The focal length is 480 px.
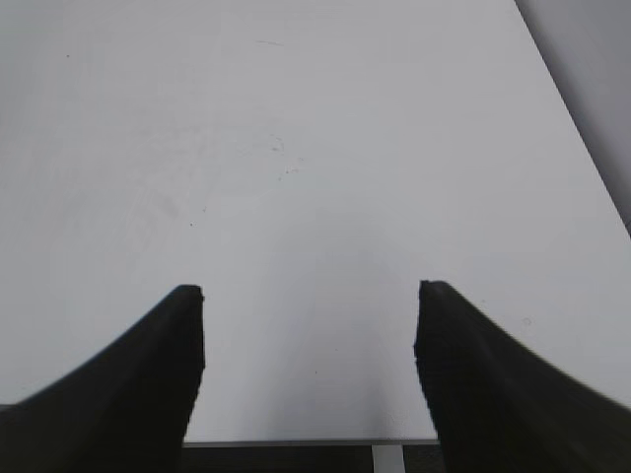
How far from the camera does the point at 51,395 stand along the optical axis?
74 mm

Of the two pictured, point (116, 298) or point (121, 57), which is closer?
point (116, 298)

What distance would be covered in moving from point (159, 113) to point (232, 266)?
0.202 metres

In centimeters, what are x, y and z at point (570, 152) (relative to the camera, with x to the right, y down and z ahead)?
(25.4, -6.7, 49.0)

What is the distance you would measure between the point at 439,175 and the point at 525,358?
39.4 cm

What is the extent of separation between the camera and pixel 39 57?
1.784 ft

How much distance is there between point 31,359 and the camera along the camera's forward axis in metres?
0.340

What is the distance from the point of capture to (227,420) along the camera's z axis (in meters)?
0.322

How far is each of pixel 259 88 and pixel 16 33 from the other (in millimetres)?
300

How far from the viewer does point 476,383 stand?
85 millimetres

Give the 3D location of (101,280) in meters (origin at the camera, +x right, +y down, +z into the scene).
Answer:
(-0.169, 0.048, 0.379)

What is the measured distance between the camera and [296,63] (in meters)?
0.559

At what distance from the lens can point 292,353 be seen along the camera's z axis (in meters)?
0.351

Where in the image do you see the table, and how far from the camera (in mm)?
[582,148], 495 mm

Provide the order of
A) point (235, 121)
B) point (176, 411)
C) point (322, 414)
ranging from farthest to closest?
point (235, 121), point (322, 414), point (176, 411)

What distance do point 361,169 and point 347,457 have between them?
0.249 m

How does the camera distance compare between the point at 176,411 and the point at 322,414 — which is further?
the point at 322,414

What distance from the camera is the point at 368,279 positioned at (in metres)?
0.390
